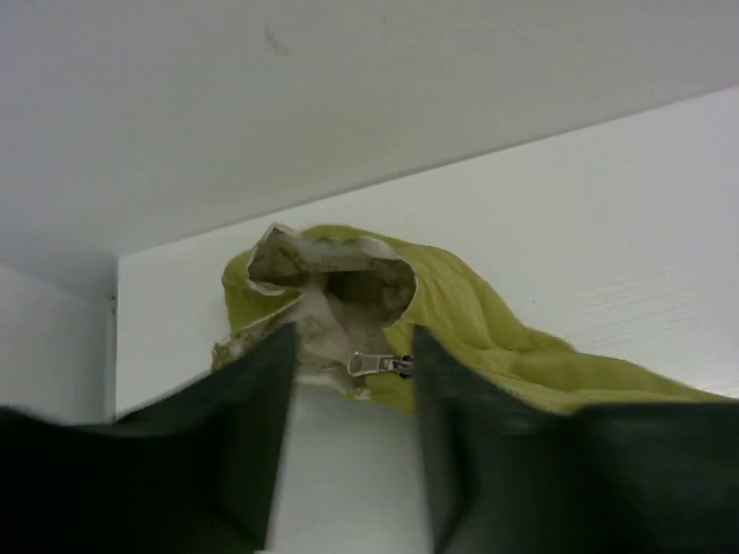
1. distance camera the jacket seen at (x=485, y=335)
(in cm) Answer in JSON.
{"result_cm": 36.5}
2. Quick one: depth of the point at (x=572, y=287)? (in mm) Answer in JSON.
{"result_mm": 413}
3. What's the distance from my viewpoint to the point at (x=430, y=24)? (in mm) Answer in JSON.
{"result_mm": 322}
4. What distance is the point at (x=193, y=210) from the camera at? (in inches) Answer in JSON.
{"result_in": 18.4}
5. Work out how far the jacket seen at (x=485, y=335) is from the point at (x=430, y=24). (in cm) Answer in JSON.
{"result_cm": 23.7}
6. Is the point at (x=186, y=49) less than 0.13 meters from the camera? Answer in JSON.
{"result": false}
